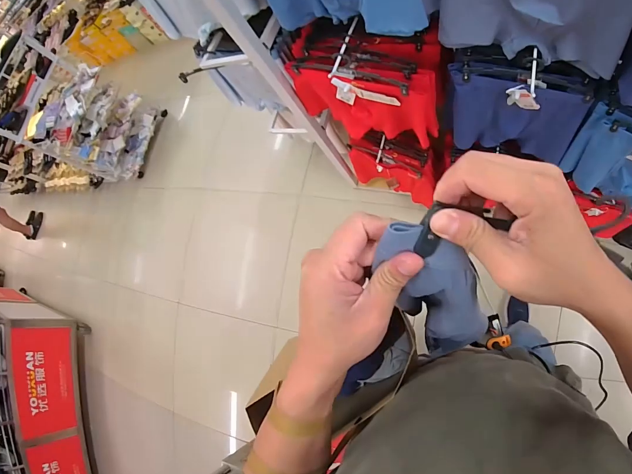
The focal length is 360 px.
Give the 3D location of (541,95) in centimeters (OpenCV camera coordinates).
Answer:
(44.5, -32.2, 61.2)

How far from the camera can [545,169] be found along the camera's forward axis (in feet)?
0.541

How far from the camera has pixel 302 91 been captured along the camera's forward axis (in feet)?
2.817

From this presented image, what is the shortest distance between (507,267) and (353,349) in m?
0.120

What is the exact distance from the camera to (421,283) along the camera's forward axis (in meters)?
0.255

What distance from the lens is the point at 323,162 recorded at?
1.644 metres

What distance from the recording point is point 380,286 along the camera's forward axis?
0.802 ft

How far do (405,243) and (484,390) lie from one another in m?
0.182

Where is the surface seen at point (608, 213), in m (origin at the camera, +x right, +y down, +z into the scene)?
(0.890, -0.105, 0.850)

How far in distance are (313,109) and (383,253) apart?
797 millimetres

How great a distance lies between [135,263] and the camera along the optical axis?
2088 millimetres

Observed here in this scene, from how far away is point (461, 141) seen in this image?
904 mm

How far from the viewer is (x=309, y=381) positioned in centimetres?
25.7

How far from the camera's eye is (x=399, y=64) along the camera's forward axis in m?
0.655

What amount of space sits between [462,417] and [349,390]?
0.428 metres

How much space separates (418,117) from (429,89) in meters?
0.090

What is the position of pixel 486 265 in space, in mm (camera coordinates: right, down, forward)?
(101, 16, 196)
